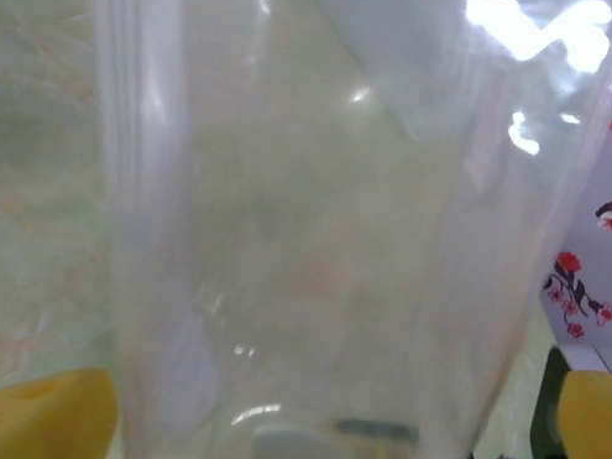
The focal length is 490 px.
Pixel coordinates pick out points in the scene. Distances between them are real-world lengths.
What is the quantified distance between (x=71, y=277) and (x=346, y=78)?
0.953 feet

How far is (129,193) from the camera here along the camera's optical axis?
12.34 inches

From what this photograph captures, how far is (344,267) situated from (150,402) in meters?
0.182

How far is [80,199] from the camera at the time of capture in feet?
0.913

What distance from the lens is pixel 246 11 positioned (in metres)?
0.389

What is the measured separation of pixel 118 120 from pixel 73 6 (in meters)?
0.075

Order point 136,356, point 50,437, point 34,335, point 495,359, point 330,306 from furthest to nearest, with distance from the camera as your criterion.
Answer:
point 495,359 → point 330,306 → point 136,356 → point 34,335 → point 50,437

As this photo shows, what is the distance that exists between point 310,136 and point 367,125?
0.192ft

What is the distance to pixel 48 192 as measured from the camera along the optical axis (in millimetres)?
269

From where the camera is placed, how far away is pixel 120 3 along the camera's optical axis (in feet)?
1.063

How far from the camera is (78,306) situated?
0.263 m

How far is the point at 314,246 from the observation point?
39.5cm

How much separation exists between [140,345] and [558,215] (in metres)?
0.509

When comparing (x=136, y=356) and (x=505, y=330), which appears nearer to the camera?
(x=136, y=356)

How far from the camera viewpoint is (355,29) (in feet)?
1.448

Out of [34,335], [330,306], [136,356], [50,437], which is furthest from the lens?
[330,306]

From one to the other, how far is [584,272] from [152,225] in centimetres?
53.4

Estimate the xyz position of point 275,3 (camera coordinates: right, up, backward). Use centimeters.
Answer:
(-2.6, 19.2, -40.6)

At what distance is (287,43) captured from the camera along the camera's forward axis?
416mm

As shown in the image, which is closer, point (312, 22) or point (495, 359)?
point (312, 22)

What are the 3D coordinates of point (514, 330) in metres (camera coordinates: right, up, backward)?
(0.230, -0.111, -0.526)

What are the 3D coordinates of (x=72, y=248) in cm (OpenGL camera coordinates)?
(-12.6, -1.0, -26.9)

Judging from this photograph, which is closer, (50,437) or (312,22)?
(50,437)
